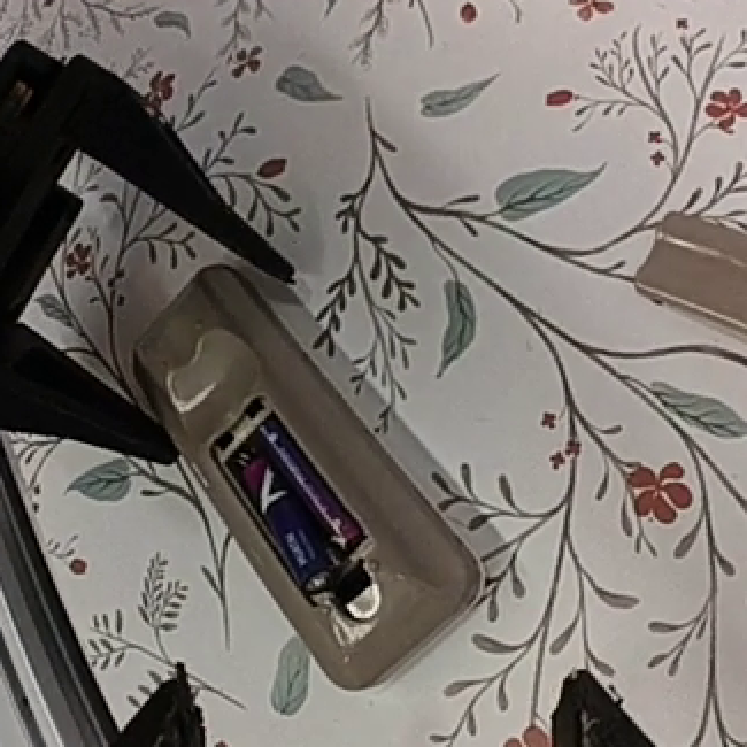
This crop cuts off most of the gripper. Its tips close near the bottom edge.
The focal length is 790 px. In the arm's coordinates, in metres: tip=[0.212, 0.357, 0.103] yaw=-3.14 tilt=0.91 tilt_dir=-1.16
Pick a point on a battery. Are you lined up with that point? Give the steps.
Battery: at (322, 499)
Spot straight below the gripper: (558, 653)
Offset right in the image ≈ -0.054 m
Offset up in the image ≈ 0.041 m
Image right, in the arm's axes = (cos(yaw), sin(yaw)) = (cos(-3.14), sin(-3.14)) = (-1.000, -0.002)
Image up, in the arm's axes = (-sin(yaw), cos(yaw)) = (0.002, -1.000)
Move = offset right · image right + offset up · image up = -0.054 · (-1.000, -0.002) + 0.041 · (0.002, -1.000) = (0.054, -0.041) m
Target = tip + move = (0.212, 0.357) + (0.054, -0.041) = (0.266, 0.316) m
Distance to move = √(0.054² + (-0.041)²) = 0.068 m
Lined up (within 0.02 m)? 0.068 ≥ 0.02, so no
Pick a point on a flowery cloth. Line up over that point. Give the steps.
Flowery cloth: at (465, 17)
Spot straight below the gripper: (558, 653)
Offset right in the image ≈ -0.010 m
Offset up in the image ≈ 0.194 m
Image right, in the arm's axes = (cos(yaw), sin(yaw)) = (cos(-3.14), sin(-3.14)) = (-1.000, -0.002)
Image up, in the arm's axes = (-sin(yaw), cos(yaw)) = (0.002, -1.000)
Move = offset right · image right + offset up · image up = -0.010 · (-1.000, -0.002) + 0.194 · (0.002, -1.000) = (0.010, -0.194) m
Target = tip + move = (0.212, 0.357) + (0.010, -0.194) = (0.222, 0.163) m
Distance to move = √(0.010² + (-0.194)²) = 0.194 m
Already lined up (within 0.02 m)? 0.194 ≥ 0.02, so no
